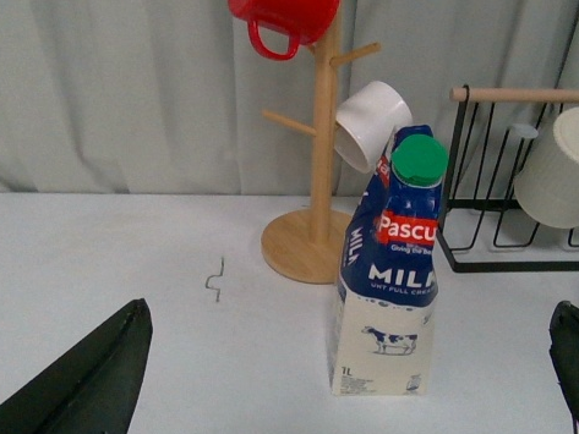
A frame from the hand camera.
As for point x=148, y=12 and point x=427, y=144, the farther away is point x=148, y=12.
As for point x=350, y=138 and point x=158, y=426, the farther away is point x=350, y=138.
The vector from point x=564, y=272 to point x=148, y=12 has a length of 510 millimeters.
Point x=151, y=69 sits 515 millimeters from the camera.
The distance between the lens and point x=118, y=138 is 574 millimeters.
